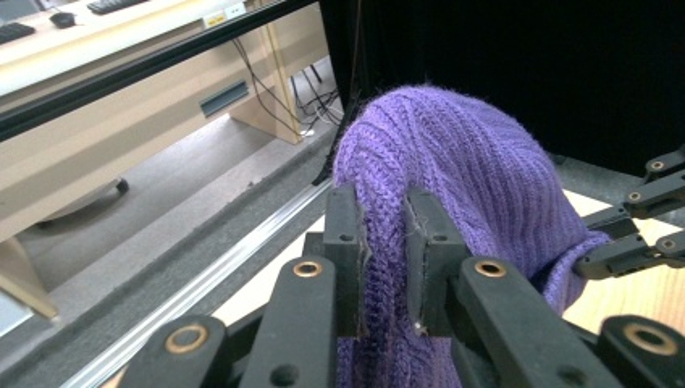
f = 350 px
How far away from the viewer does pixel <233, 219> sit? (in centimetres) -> 138.7 centimetres
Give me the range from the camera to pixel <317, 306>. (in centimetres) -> 6.0 centimetres
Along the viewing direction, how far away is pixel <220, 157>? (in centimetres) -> 170.5 centimetres
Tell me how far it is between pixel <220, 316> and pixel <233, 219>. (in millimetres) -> 1014 millimetres
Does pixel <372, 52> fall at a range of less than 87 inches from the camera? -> yep
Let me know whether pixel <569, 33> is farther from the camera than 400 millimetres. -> yep
